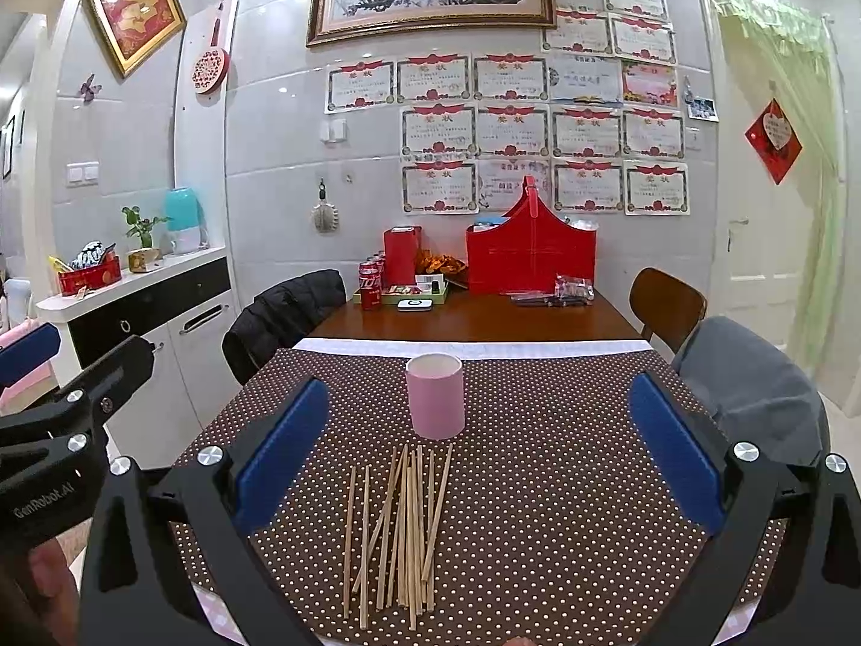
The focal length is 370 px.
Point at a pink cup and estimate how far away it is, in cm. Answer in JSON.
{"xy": [435, 376], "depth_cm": 53.1}
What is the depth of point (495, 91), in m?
1.23
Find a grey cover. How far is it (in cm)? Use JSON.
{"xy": [756, 395], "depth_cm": 49.6}
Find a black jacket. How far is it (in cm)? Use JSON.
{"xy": [284, 313], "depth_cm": 90.5}
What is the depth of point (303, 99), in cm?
124.1
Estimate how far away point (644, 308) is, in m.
1.14
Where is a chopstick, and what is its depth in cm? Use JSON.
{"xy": [355, 466], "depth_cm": 43.3}
